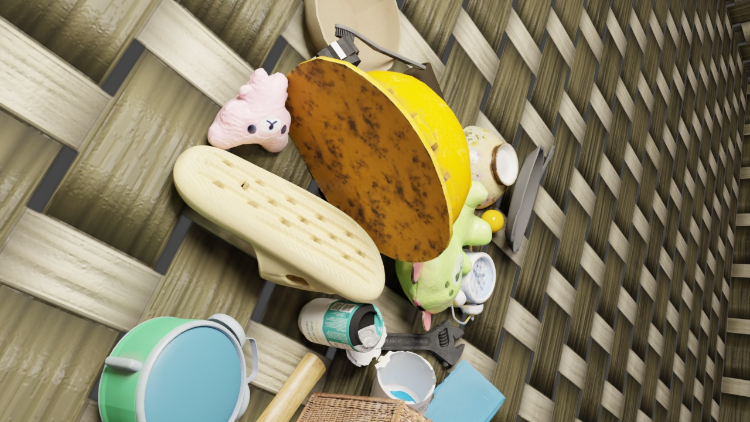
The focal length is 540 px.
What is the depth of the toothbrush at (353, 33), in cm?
68.8
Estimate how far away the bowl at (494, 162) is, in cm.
91.1
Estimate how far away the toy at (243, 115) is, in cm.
57.8
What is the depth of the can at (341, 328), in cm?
62.9
